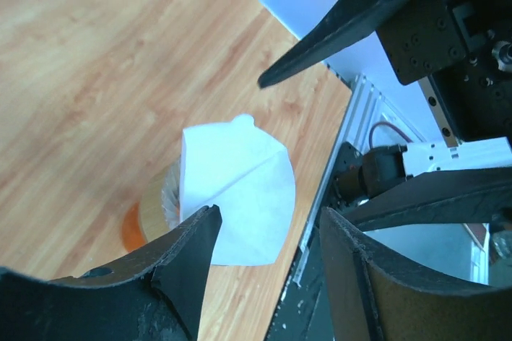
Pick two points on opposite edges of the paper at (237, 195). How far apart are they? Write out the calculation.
Real size ≈ 10.7 cm
Endpoints: (237, 116), (237, 264)
Apparent size = 264 − 116 = 148 px
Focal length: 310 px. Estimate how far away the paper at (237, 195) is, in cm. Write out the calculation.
Distance from the camera = focal length × real size ÷ apparent size = 310 × 10.7 ÷ 148 = 22.4 cm
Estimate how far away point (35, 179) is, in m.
0.337
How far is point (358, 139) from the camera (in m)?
0.672
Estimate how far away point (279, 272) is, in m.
0.478
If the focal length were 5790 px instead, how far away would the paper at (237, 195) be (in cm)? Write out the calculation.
Distance from the camera = focal length × real size ÷ apparent size = 5790 × 10.7 ÷ 148 = 418.6 cm
